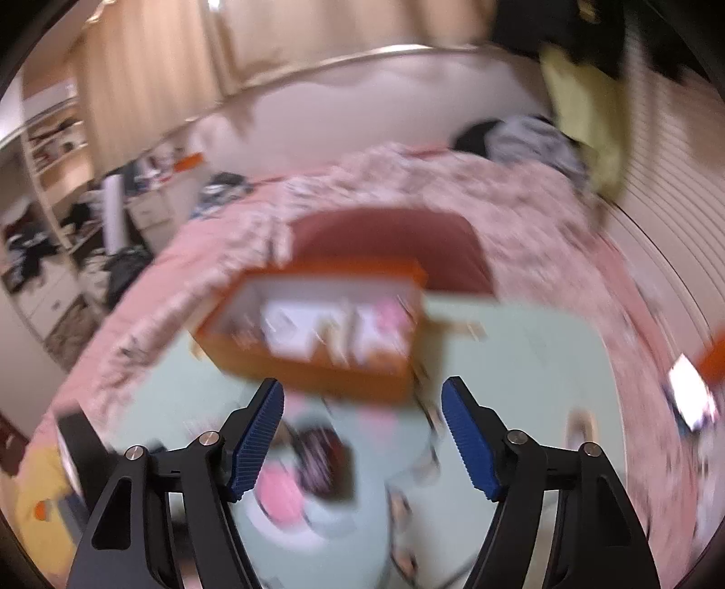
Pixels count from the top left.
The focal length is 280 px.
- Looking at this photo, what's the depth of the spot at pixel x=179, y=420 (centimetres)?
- Its depth is about 25.6cm.
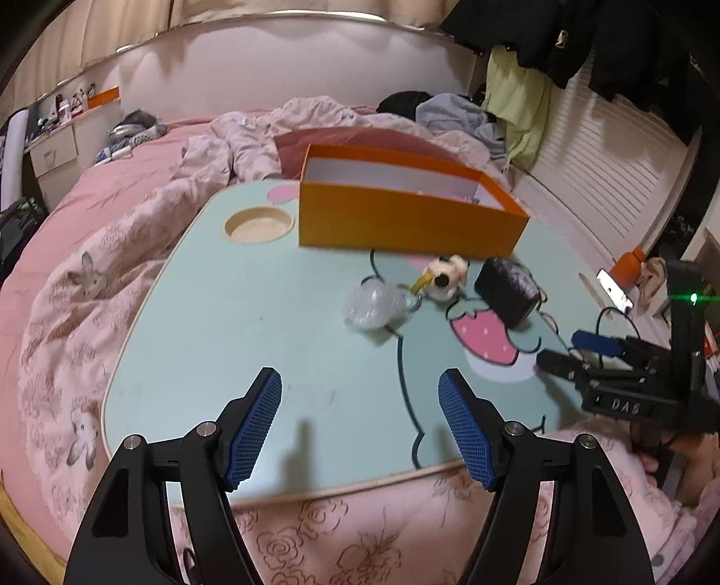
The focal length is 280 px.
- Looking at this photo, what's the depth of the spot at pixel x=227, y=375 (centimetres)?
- Its depth is about 15.9cm.
